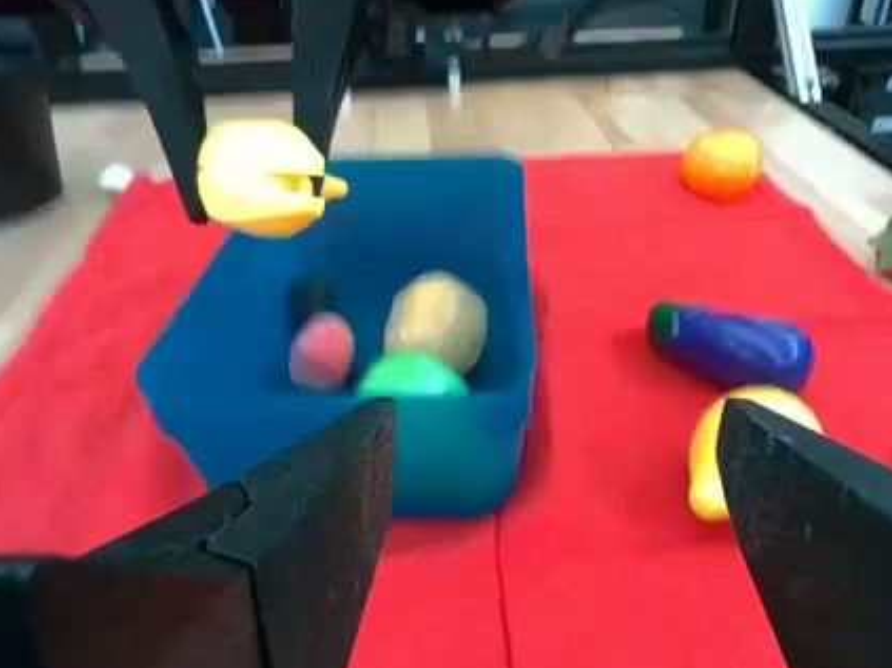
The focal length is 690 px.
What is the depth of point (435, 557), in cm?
22.9
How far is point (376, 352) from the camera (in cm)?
31.9
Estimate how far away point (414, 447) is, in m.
0.215
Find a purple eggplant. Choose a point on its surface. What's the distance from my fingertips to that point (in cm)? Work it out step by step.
Where the fingertips would meet: pixel (563, 430), depth ≈ 11.0 cm
Purple eggplant: pixel (739, 348), depth ≈ 28.4 cm
Ahead = object depth - fingertip depth = 28.4 - 11.0 = 17.4 cm
Right of the fingertips ≈ 8.9 cm
Down from the fingertips ≈ -0.3 cm
Total distance = sqrt(ahead^2 + right^2 + down^2) = sqrt(17.4^2 + 8.9^2 + (-0.3)^2) = 19.5 cm
